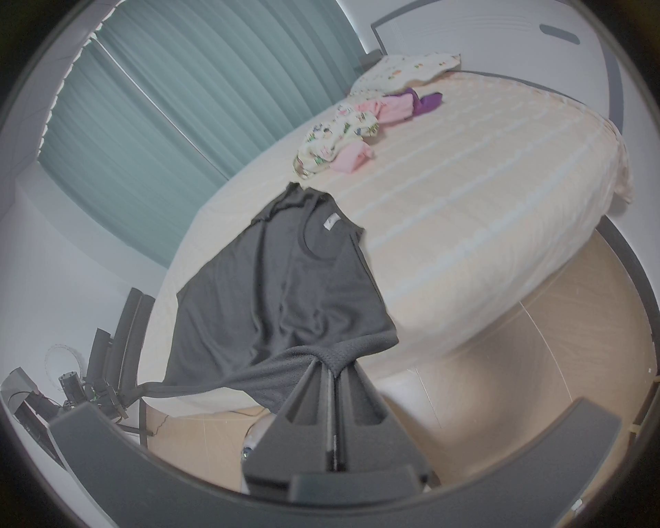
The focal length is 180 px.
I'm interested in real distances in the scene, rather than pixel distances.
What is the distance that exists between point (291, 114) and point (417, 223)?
168.3cm

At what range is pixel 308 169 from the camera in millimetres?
441

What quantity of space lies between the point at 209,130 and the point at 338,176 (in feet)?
5.25

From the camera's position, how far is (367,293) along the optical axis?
211 millimetres

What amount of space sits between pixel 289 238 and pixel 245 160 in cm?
158.1

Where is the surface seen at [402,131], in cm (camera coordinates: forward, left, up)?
(38.3, -19.3, 35.1)

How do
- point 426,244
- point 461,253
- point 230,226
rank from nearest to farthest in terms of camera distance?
point 461,253 → point 426,244 → point 230,226

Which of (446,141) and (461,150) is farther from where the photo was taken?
(446,141)

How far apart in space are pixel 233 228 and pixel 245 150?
4.265 ft

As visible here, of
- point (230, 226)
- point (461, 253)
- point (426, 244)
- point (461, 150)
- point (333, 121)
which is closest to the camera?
point (461, 253)

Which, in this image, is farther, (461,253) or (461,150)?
(461,150)

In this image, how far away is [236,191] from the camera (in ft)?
2.81

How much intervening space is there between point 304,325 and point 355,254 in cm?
11.7

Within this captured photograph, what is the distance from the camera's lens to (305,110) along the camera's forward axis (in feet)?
4.15

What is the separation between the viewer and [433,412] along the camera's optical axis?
373 mm

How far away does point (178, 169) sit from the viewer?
126.1 centimetres

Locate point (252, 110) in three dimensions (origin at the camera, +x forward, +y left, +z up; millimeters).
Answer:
(1139, 651, 1296)

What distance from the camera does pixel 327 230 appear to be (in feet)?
1.02

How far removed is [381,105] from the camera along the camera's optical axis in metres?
0.40

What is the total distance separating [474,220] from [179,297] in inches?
31.18

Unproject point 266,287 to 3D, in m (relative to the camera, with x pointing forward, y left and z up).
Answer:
(0.313, 0.115, -0.043)

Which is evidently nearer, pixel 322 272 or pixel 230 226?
pixel 322 272

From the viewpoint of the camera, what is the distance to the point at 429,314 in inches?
7.16
